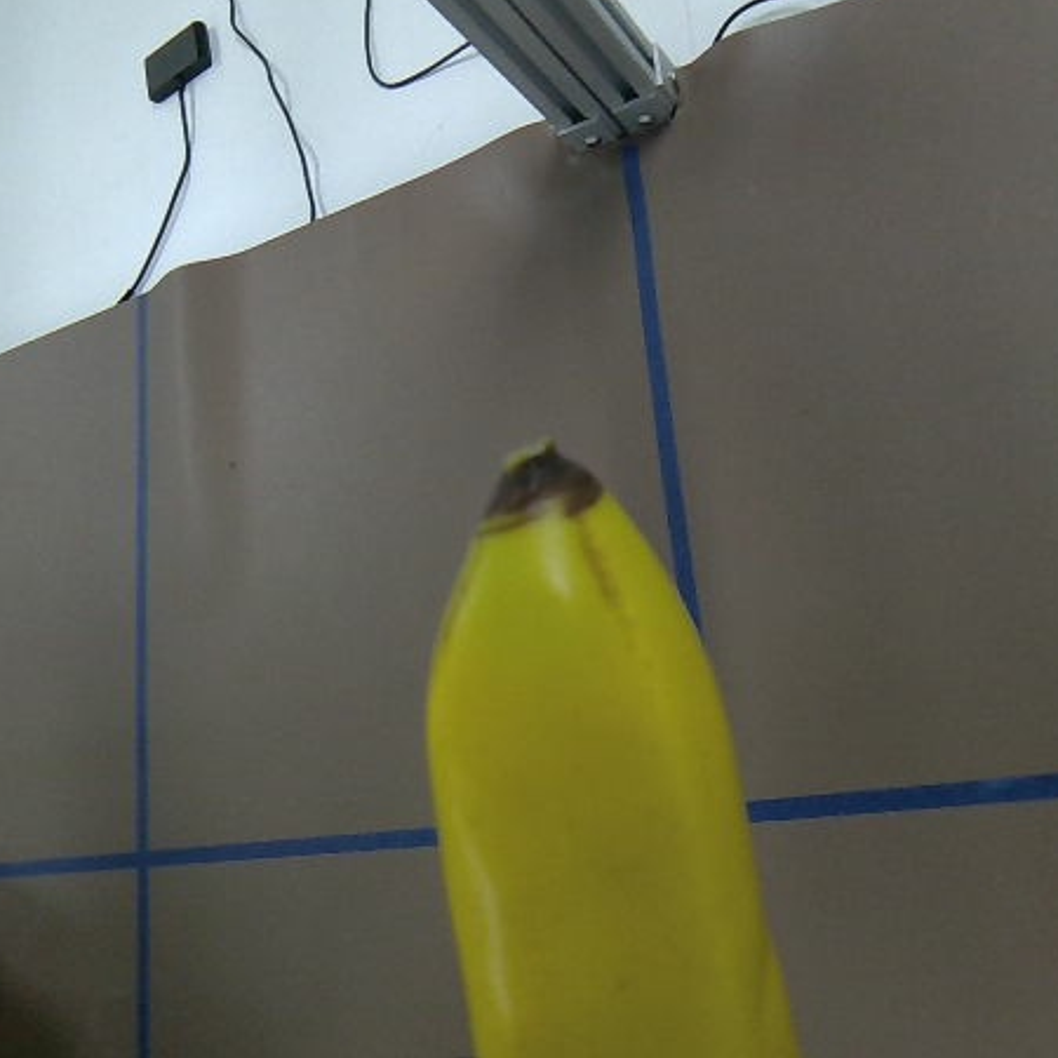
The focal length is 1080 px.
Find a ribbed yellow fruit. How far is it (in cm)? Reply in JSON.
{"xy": [619, 962], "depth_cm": 11.7}
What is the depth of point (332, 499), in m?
0.67
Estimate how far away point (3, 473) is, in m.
0.84
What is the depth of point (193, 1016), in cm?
65.5
